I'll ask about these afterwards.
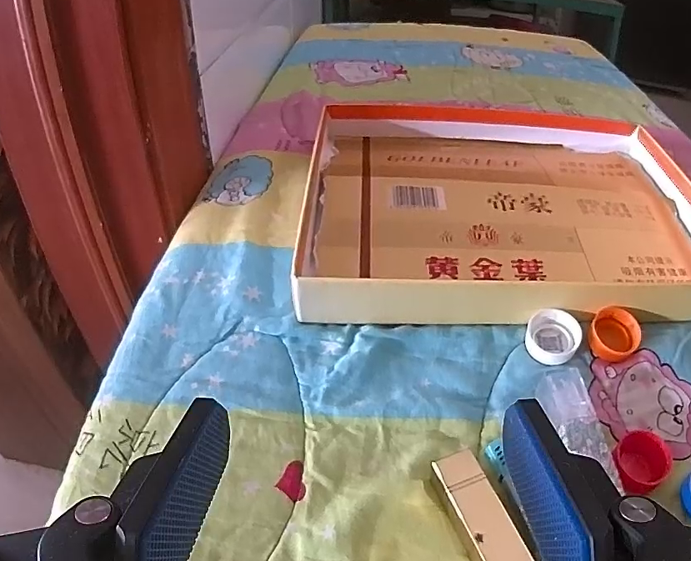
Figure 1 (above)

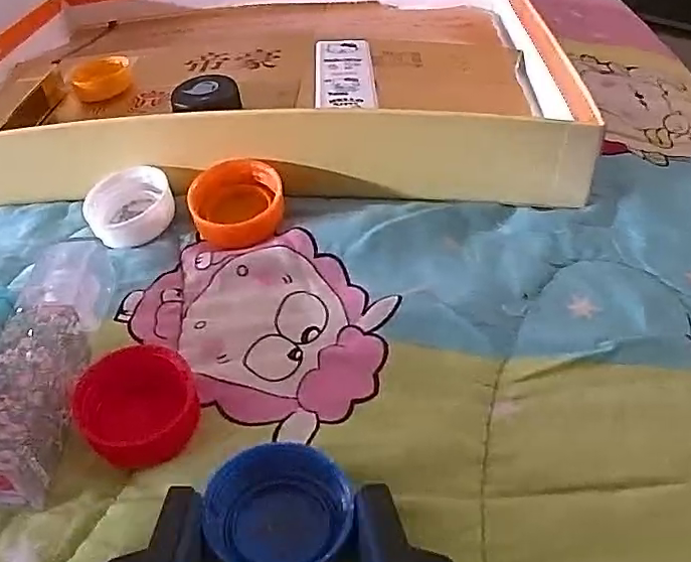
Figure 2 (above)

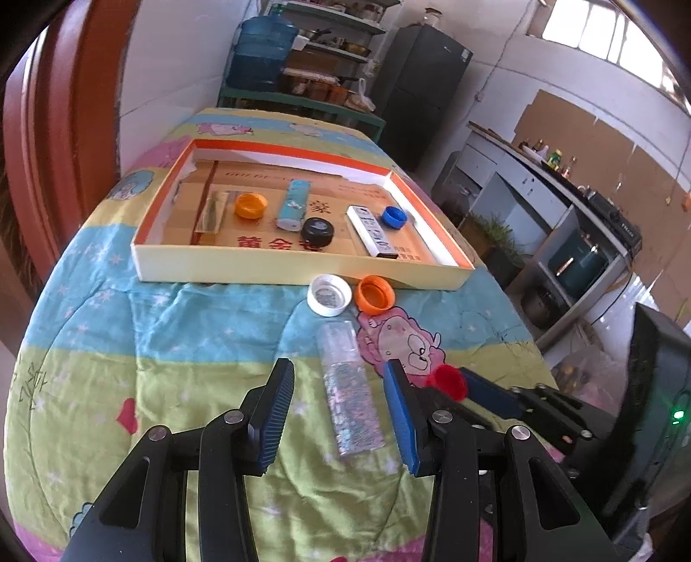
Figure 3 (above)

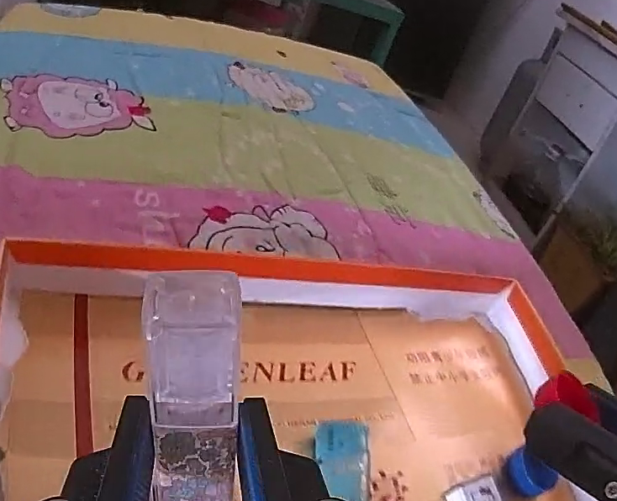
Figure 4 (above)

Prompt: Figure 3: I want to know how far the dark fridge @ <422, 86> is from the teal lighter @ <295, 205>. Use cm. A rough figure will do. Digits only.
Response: 234

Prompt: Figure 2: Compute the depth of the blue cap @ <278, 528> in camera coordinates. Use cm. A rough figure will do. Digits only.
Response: 12

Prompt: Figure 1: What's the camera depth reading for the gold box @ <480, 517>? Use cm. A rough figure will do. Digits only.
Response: 19

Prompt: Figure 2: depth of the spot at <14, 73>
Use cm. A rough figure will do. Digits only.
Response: 32

